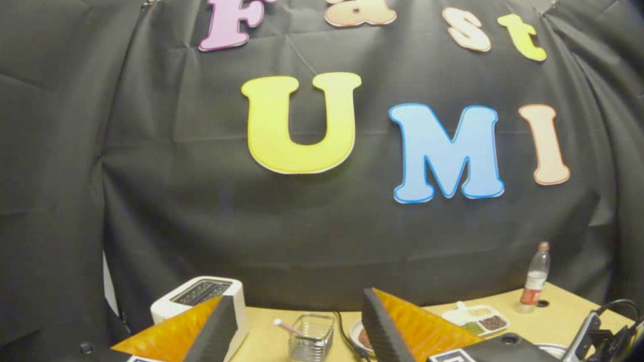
Of the point at (66, 146) and the point at (511, 141), which lies nearer to the camera? Answer in a sentence.
The point at (66, 146) is closest.
Of the point at (74, 81) and the point at (164, 57), which lies nearer to the camera? Answer in a sentence.
The point at (74, 81) is closest.
What's the depth of the point at (408, 178) in this frame in inches? Answer in a sentence.
Its depth is about 29.7in.
Estimate how far the point at (74, 81) lies from the point at (175, 108) in the physical scene. I need it in inches. Tell me briefly.
Approximately 15.7in.
What's the z-distance of the point at (240, 224) from the camera in inches? Answer in a sentence.
That's 29.6in.
